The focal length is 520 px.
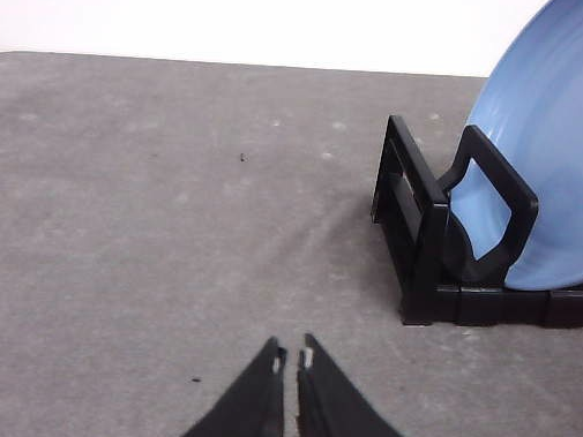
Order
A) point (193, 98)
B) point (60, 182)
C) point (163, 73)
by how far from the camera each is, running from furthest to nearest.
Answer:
1. point (163, 73)
2. point (193, 98)
3. point (60, 182)

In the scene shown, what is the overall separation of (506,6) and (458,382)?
22.60 inches

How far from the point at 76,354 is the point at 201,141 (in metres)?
0.270

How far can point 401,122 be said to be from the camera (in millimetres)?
349

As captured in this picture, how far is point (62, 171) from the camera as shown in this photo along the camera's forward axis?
0.428 meters

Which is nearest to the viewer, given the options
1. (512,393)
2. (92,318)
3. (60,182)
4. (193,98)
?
(512,393)

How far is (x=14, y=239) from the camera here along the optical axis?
1.130 feet

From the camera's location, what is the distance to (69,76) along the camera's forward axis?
0.629m

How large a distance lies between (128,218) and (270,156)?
151 mm

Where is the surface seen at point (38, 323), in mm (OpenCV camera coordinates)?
(-135, 56, 281)

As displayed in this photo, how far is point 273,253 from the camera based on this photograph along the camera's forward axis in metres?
0.348

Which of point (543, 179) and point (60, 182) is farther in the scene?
point (60, 182)

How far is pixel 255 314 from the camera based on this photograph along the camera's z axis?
296 millimetres

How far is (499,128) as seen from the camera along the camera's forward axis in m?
0.377

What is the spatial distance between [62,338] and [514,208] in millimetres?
248

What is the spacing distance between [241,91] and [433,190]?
396mm

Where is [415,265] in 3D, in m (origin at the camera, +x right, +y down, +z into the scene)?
(0.067, 0.026, 0.283)

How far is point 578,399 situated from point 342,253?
0.516 ft

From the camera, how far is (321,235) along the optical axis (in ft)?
1.212

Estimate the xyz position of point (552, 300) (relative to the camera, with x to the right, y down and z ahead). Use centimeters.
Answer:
(14.3, 4.5, 28.8)

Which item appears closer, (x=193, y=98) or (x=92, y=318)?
(x=92, y=318)

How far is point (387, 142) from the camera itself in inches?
14.36
